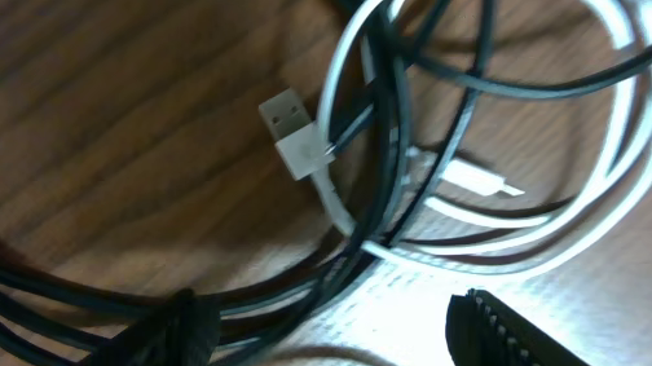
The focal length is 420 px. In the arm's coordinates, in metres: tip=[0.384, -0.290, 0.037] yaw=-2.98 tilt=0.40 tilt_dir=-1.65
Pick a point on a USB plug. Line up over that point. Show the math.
USB plug: pixel (291, 133)
Spot straight below the gripper: (317, 260)
Offset right in the picture ≈ -0.008 m
Offset up in the picture ≈ 0.042 m
Picture right, in the arm's axes = (cos(yaw), sin(yaw)) = (cos(-2.98), sin(-2.98)) = (-0.987, -0.161)
Picture up, in the arm's axes = (-sin(yaw), cos(yaw)) = (0.161, -0.987)
Move = offset right * picture right + offset up * picture up = -0.008 * (-0.987, -0.161) + 0.042 * (0.161, -0.987) = (0.015, -0.040) m
New position = tip + move = (0.384, -0.290) + (0.015, -0.040) = (0.399, -0.330) m
Length of the move = sqrt(0.015^2 + (-0.040)^2) = 0.043 m
Lined up before the move (within 0.02 m)? 0.043 >= 0.02, so no
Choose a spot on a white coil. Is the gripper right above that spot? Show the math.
White coil: pixel (620, 118)
Spot straight below the gripper: (317, 260)
Offset right in the picture ≈ 0.103 m
Offset up in the picture ≈ 0.049 m
Picture right, in the arm's axes = (cos(yaw), sin(yaw)) = (cos(-2.98), sin(-2.98)) = (-0.987, -0.161)
Picture up, in the arm's axes = (-sin(yaw), cos(yaw)) = (0.161, -0.987)
Move = offset right * picture right + offset up * picture up = 0.103 * (-0.987, -0.161) + 0.049 * (0.161, -0.987) = (-0.094, -0.065) m
New position = tip + move = (0.384, -0.290) + (-0.094, -0.065) = (0.290, -0.355) m
Length of the move = sqrt((-0.094)^2 + (-0.065)^2) = 0.114 m
Lined up (within 0.02 m)? 0.114 >= 0.02, so no
